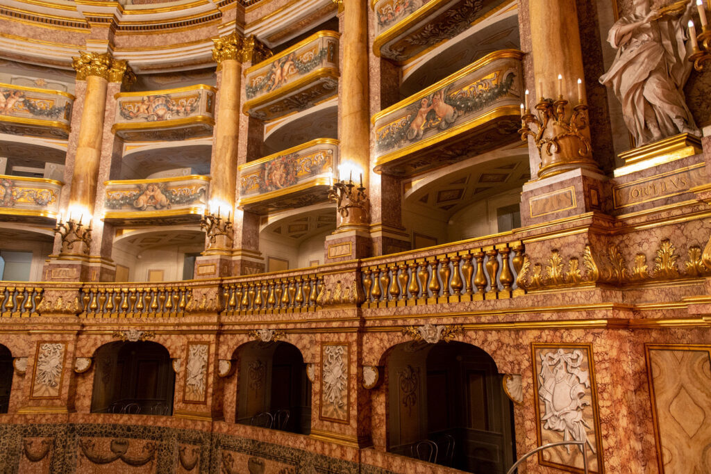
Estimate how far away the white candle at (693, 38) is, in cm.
382.8
